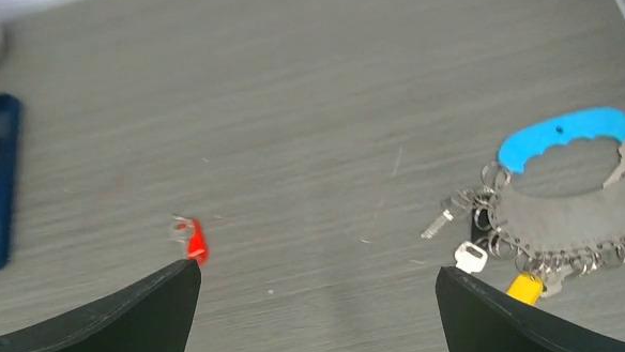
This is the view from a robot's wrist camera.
Should someone behind the camera, looking the same way, grab the light-blue grip with their left or right hand if they want to reach across their body? left
Which way should the camera pan to bring the light-blue grip to the centre of the view, right or left? right
Is the horizontal gap from the silver key at <472, 258> to the left edge bigger than half the image width? yes
